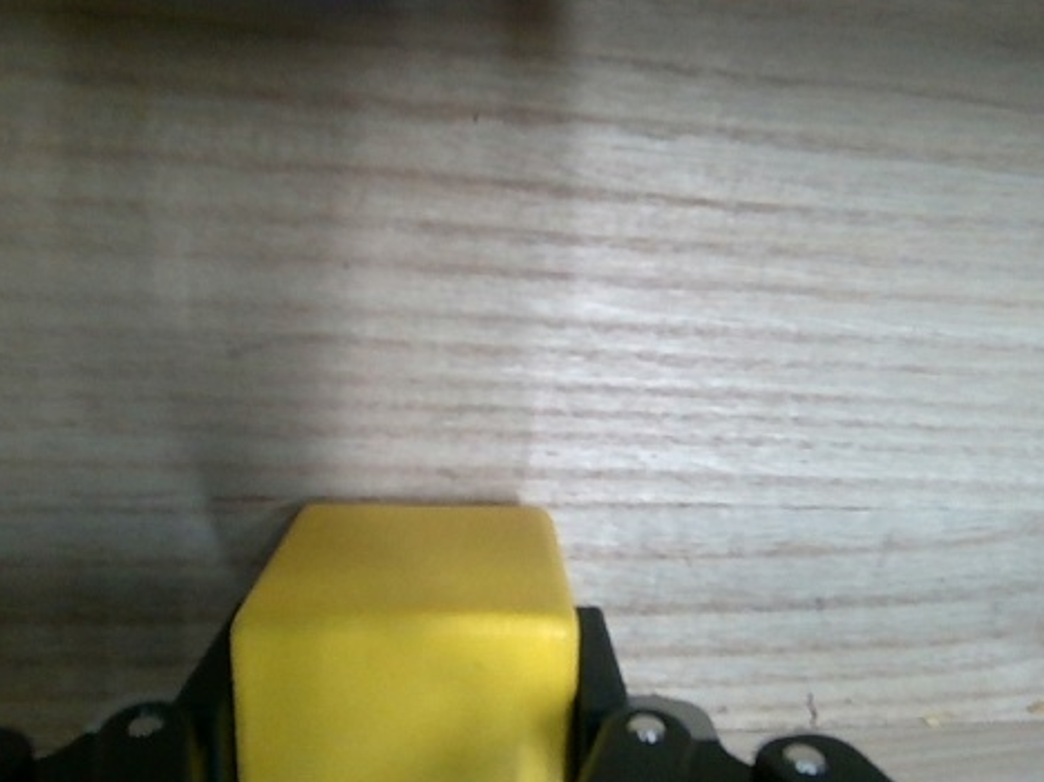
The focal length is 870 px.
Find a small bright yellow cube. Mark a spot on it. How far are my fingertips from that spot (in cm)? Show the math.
Where the fingertips would meet: at (424, 653), depth ~ 16.4 cm
Small bright yellow cube: at (410, 642), depth ~ 12.3 cm
Forward = object depth - fingertip depth = 12.3 - 16.4 = -4.1 cm
Right of the fingertips ~ 0.1 cm
Down from the fingertips ~ -1.6 cm
Total distance = sqrt(forward**2 + right**2 + down**2) = sqrt((-4.1)**2 + 0.1**2 + (-1.6)**2) = 4.4 cm
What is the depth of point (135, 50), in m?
0.153
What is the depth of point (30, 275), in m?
0.159
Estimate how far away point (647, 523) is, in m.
0.184
